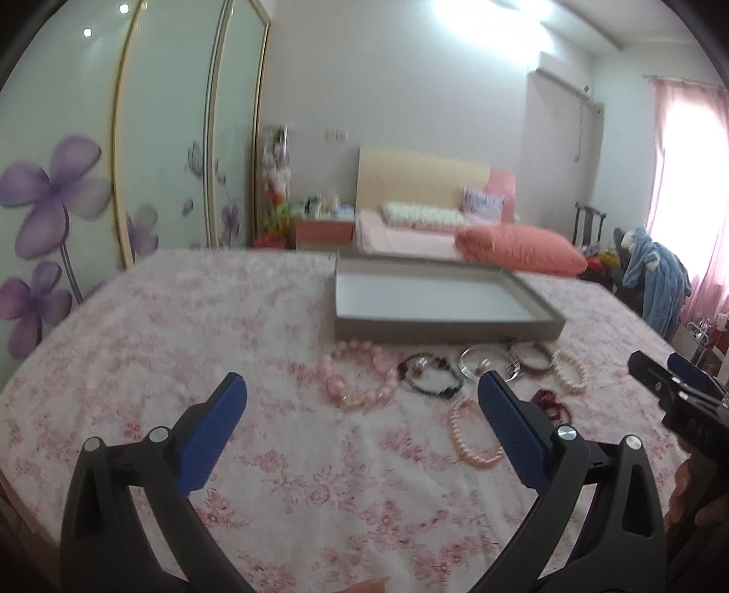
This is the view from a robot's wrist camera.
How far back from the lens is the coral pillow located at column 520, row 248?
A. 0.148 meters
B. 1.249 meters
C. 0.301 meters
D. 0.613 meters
B
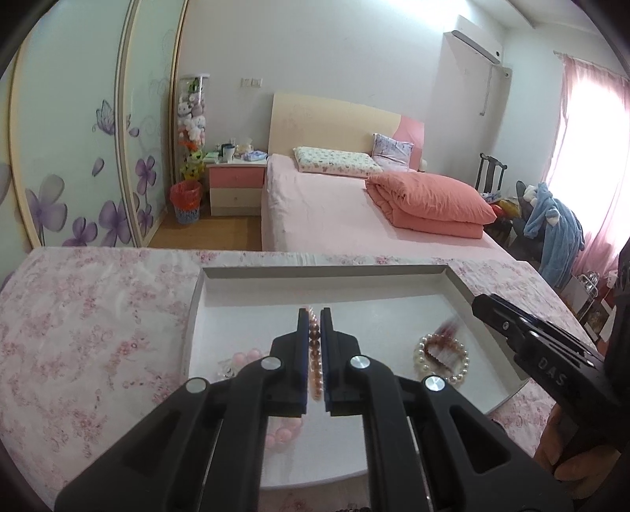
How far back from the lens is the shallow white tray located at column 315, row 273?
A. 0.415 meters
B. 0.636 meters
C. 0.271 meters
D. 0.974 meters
C
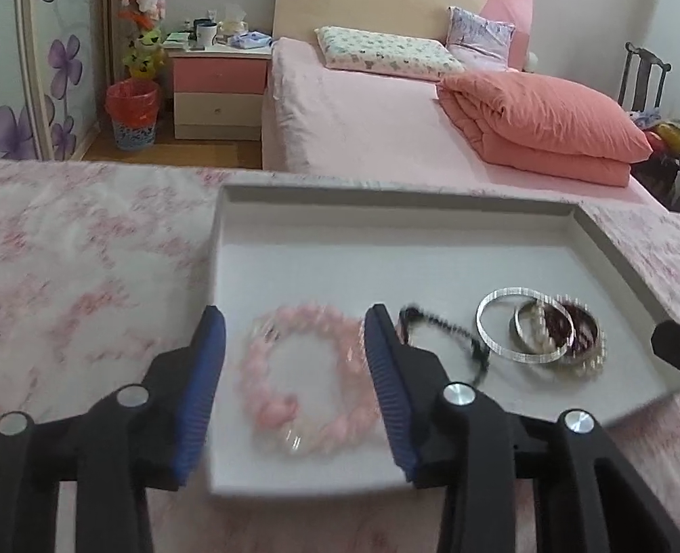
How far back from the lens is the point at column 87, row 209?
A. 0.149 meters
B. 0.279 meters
B
